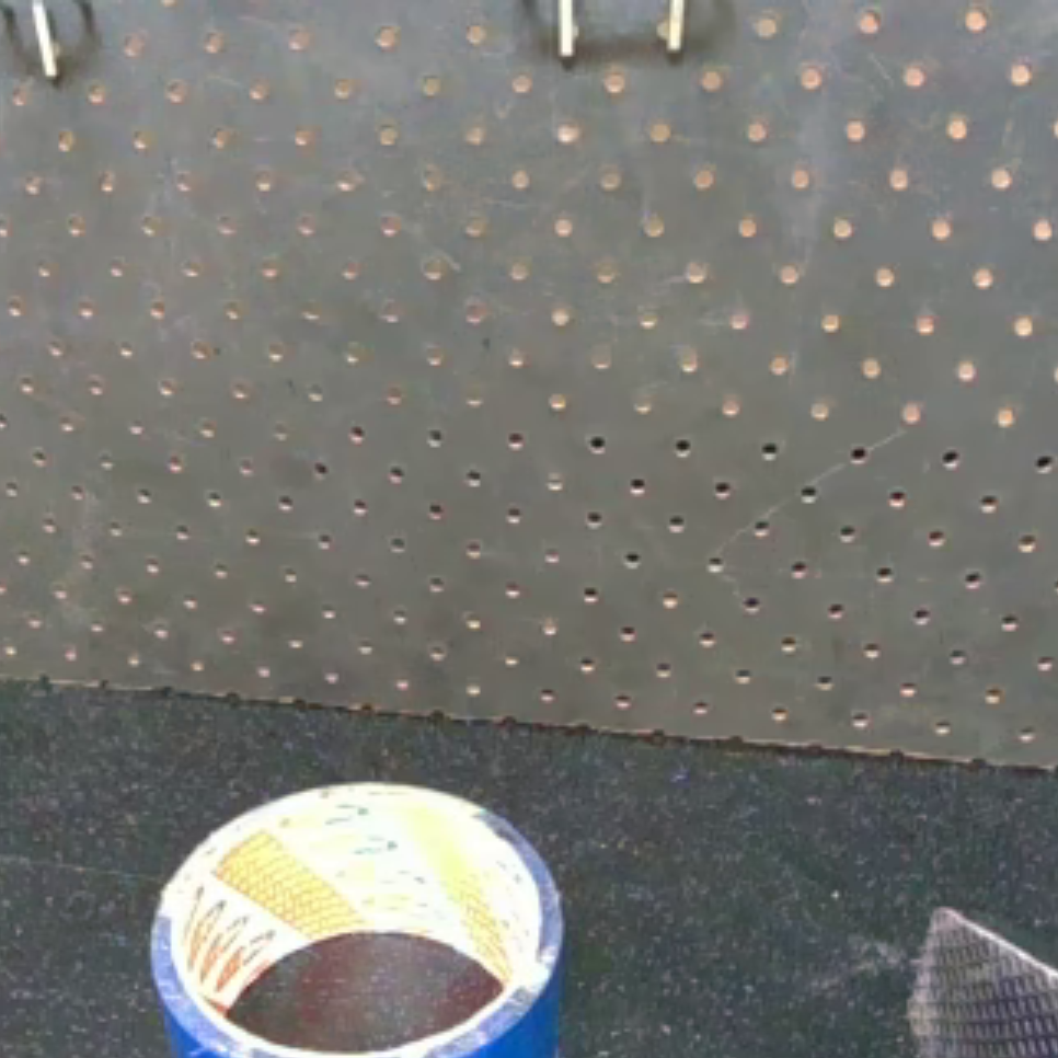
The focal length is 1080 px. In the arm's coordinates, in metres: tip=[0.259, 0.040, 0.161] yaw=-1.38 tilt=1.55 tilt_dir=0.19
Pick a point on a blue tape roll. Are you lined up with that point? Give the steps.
Blue tape roll: pixel (356, 980)
Going straight down, the gripper lands: below the picture
Gap right in the picture ≈ -0.025 m
Gap up in the picture ≈ 0.129 m
Picture right, in the arm's axes = (cos(yaw), sin(yaw)) = (cos(-1.38), sin(-1.38)) = (0.190, -0.982)
Picture up, in the arm's axes = (-sin(yaw), cos(yaw)) = (0.982, 0.190)
Move = gap right * picture right + gap up * picture up = -0.025 * (0.190, -0.982) + 0.129 * (0.982, 0.190) = (0.122, 0.049) m
New position = tip + move = (0.259, 0.040) + (0.122, 0.049) = (0.381, 0.089) m
Length of the move = sqrt(0.122^2 + 0.049^2) = 0.131 m
Lined up (within 0.02 m)? 0.131 >= 0.02, so no
